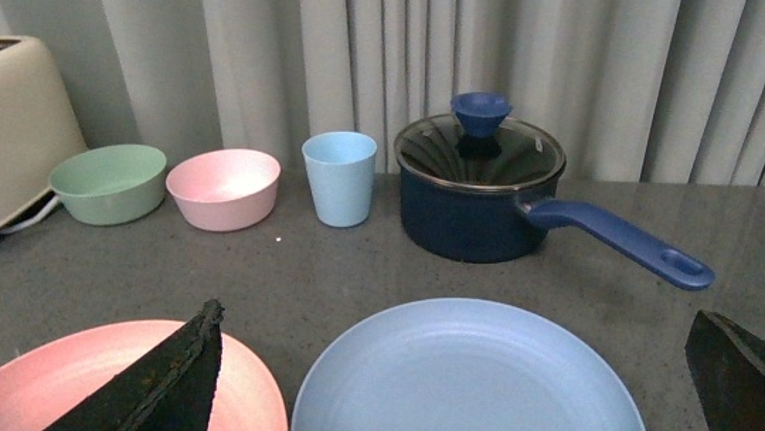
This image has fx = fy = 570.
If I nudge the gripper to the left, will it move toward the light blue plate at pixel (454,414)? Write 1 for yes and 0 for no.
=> 0
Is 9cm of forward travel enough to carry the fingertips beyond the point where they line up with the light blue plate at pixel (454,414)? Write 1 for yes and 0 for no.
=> 0
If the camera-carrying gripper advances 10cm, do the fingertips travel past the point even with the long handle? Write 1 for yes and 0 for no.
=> 0
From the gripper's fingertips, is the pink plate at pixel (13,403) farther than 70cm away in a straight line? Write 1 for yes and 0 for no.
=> 0
